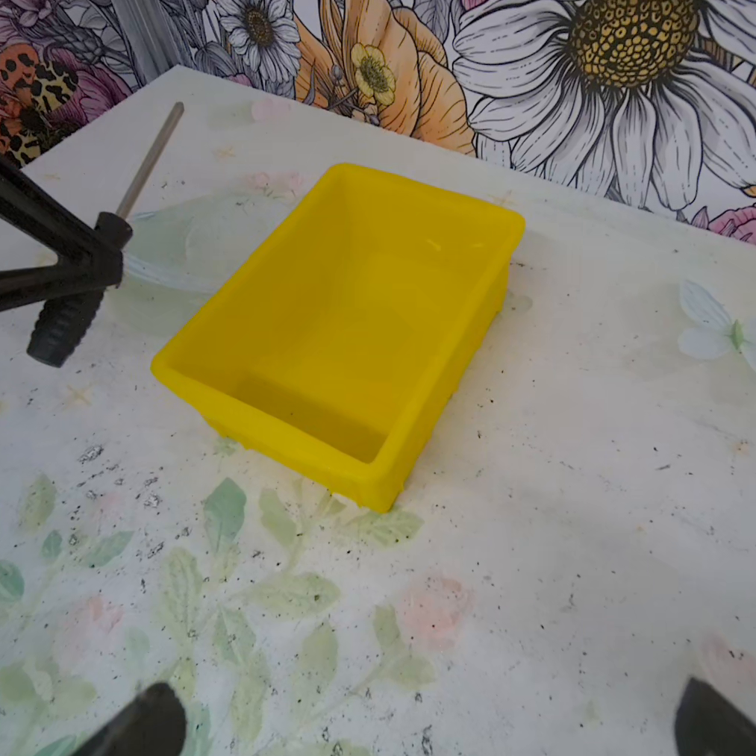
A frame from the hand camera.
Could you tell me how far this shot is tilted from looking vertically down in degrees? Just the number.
37

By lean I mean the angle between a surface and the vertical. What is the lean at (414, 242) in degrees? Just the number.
5

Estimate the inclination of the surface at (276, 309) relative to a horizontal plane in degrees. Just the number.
89

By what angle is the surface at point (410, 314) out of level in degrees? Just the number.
1

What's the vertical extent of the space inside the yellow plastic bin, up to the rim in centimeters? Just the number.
7

